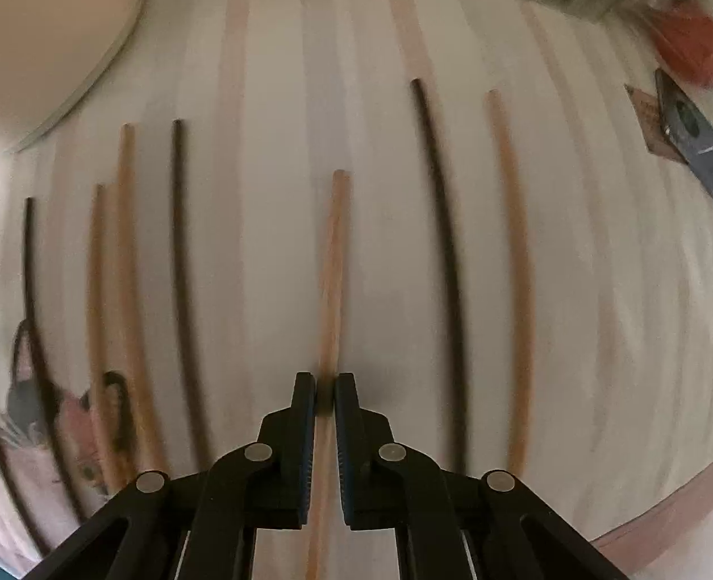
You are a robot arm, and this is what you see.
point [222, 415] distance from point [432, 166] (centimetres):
13.2
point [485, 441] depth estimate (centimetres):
13.2
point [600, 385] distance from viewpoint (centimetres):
13.6
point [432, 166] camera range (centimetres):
13.4
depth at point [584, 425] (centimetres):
13.5
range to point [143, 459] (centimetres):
11.9
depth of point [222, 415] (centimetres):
12.9
